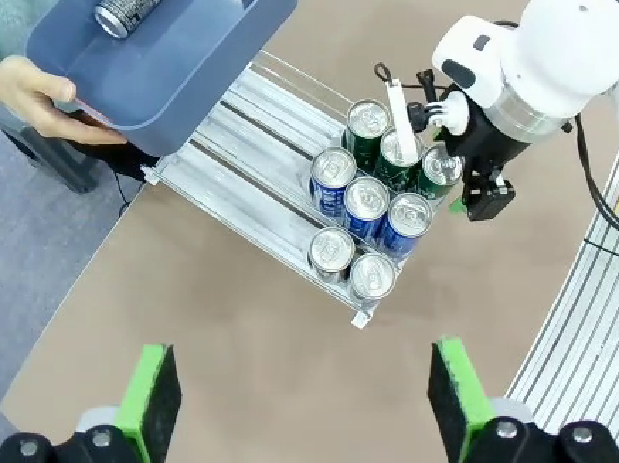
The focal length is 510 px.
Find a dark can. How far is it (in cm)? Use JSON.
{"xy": [408, 220], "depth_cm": 55.8}
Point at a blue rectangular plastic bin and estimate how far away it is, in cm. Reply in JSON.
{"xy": [153, 82], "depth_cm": 55.5}
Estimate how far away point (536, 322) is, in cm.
65.6
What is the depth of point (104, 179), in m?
1.69
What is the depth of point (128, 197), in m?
1.66
